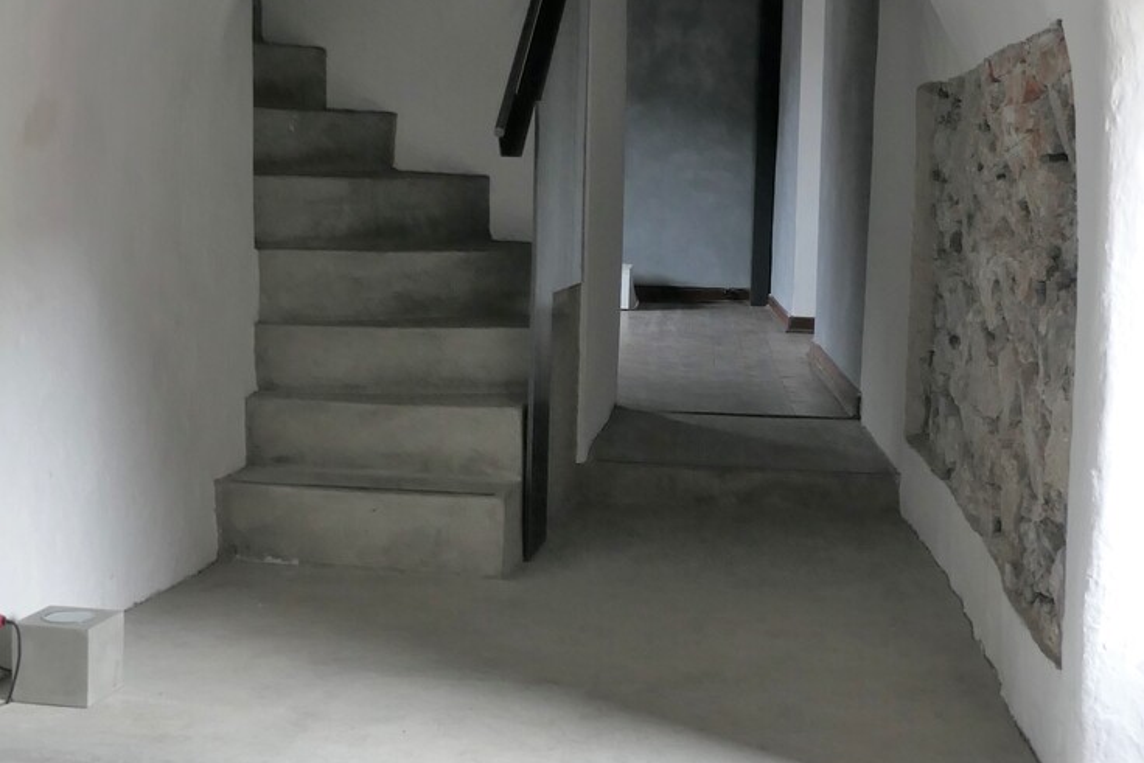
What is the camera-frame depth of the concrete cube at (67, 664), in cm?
308.7
